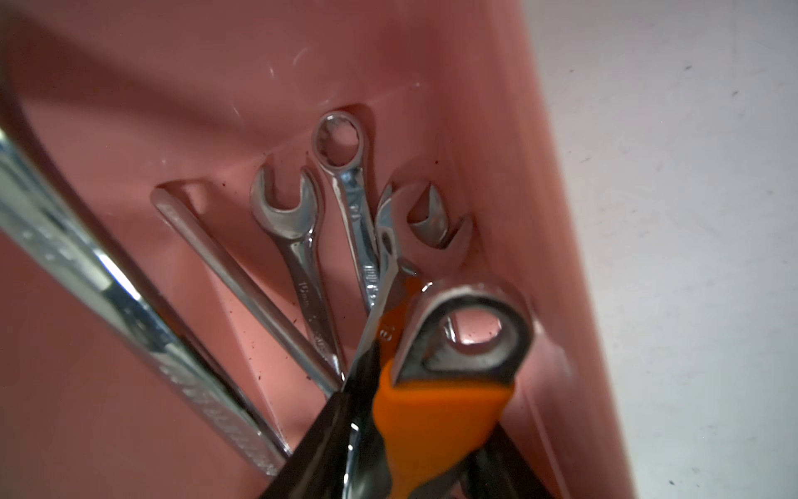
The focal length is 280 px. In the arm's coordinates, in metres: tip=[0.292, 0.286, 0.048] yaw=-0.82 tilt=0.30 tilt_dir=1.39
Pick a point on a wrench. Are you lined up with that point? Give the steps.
Wrench: at (440, 402)
Spot straight below the gripper: (401, 408)
Gap right in the image: about 0.013 m
Gap up in the image: about 0.026 m
Image right, in the arm's axes = (cos(yaw), sin(yaw)) = (cos(-0.82), sin(-0.82)) = (0.682, -0.731)
Image up, in the arm's axes = (-sin(yaw), cos(yaw)) = (0.731, 0.682)
Move = gap right * image right + gap up * image up = 0.013 * (0.682, -0.731) + 0.026 * (0.731, 0.682) = (0.028, 0.008) m
Goal = tip + move = (0.292, 0.286) + (0.028, 0.008) = (0.320, 0.294) m
Distance to move = sqrt(0.028^2 + 0.008^2) = 0.029 m
Lined up (within 0.02 m)? 0.029 >= 0.02, so no
